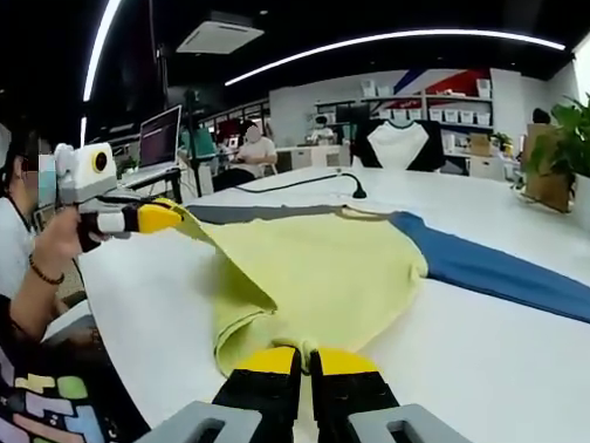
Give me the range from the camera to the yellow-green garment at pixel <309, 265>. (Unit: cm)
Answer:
About 30.2 centimeters
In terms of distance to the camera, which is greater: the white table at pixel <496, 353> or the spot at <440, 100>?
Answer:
The spot at <440, 100>
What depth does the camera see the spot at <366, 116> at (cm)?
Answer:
About 368.4 centimeters
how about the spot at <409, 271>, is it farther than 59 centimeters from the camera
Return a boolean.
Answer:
False
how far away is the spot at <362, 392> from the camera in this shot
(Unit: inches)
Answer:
About 2.5 inches
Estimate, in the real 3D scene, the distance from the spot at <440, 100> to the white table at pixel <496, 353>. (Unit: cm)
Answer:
About 523.7 centimeters
